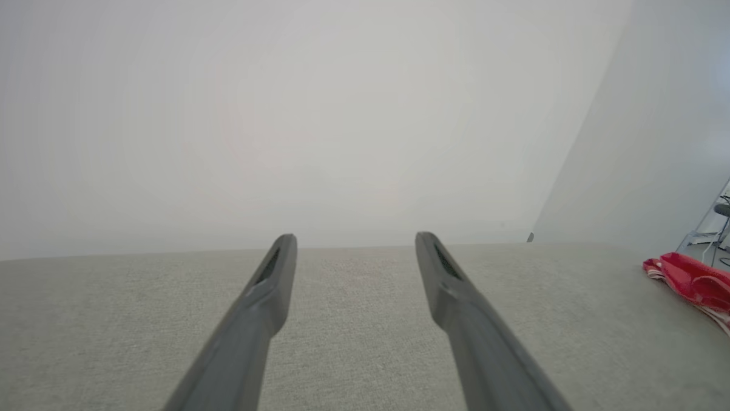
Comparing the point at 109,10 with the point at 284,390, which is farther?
the point at 109,10

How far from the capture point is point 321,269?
1.078ft

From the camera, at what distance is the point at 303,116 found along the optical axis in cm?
42.3

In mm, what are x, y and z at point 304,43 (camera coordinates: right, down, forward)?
(-81, -214, 381)

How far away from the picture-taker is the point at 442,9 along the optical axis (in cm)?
41.5

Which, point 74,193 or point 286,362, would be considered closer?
point 286,362

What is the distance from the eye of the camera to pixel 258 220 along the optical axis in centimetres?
47.2

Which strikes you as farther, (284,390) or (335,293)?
(335,293)

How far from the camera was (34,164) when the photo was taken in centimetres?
33.0

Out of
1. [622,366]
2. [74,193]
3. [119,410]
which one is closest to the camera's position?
[119,410]

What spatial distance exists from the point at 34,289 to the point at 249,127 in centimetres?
28.6

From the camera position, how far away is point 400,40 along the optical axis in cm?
41.4

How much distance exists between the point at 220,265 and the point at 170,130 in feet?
0.647

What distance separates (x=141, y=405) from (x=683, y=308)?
53.0 cm

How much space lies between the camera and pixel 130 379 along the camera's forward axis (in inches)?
7.93

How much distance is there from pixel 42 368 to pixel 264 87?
13.89 inches

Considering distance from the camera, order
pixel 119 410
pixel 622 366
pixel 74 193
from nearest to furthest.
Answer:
1. pixel 119 410
2. pixel 622 366
3. pixel 74 193

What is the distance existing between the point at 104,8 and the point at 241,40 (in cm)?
14.2

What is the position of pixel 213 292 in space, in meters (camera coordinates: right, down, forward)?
(-0.147, 0.084, 0.283)

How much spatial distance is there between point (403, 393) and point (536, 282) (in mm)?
217

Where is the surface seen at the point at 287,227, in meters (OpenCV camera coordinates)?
(-0.130, 0.036, 0.492)

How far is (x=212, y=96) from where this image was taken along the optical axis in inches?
14.67

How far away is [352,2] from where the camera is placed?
37.6 cm
